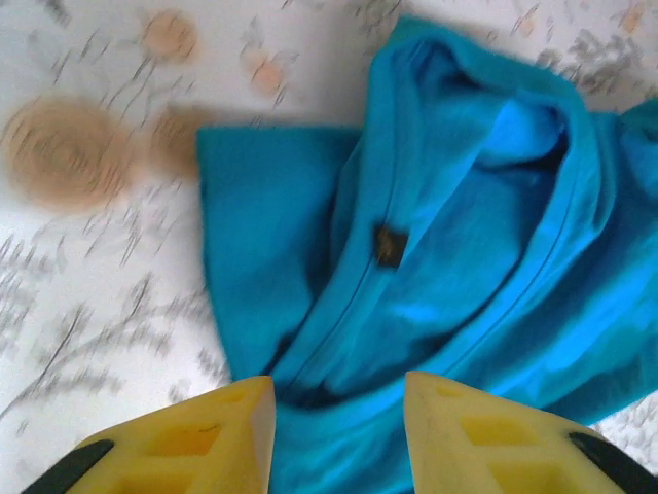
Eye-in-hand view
| farther from lens, the cloth at [519, 195] or the small dark tag at [392, 242] | the cloth |
